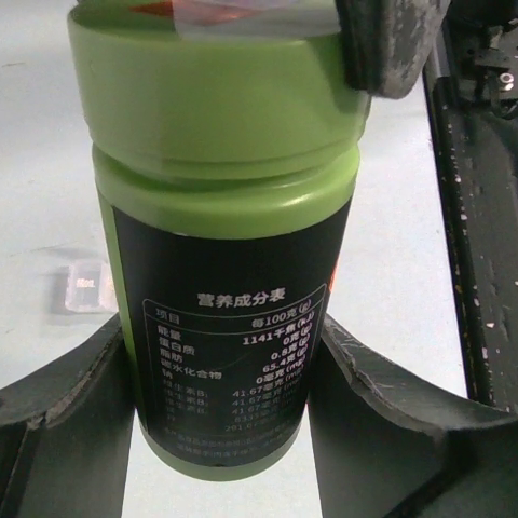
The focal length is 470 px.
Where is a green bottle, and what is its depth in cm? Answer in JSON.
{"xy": [223, 110], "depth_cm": 6.1}
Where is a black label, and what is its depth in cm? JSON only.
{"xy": [227, 296], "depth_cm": 8.1}
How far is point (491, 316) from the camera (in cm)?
32.7
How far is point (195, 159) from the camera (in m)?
0.066
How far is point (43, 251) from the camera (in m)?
0.389
